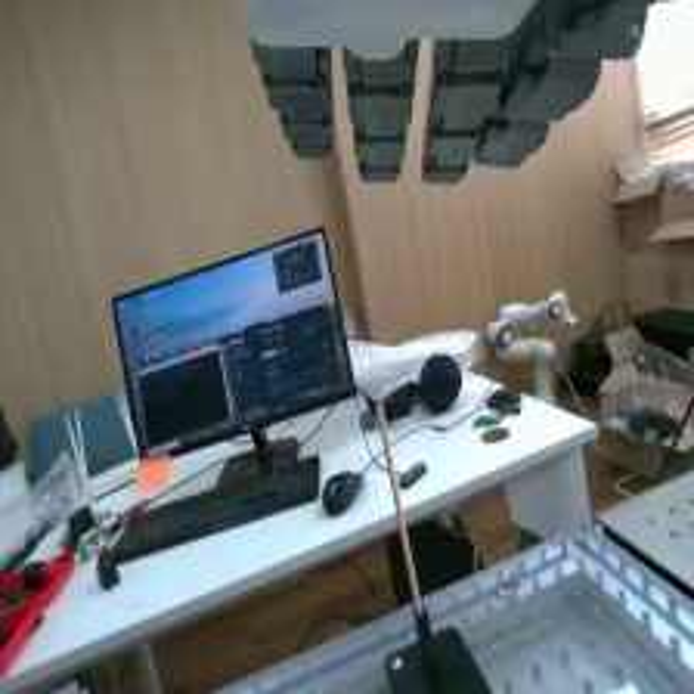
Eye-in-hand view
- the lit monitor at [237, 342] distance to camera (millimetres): 1054
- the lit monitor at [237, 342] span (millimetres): 544
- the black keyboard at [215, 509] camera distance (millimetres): 898
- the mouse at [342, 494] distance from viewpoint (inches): 30.7
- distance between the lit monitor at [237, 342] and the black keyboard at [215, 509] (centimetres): 31.0
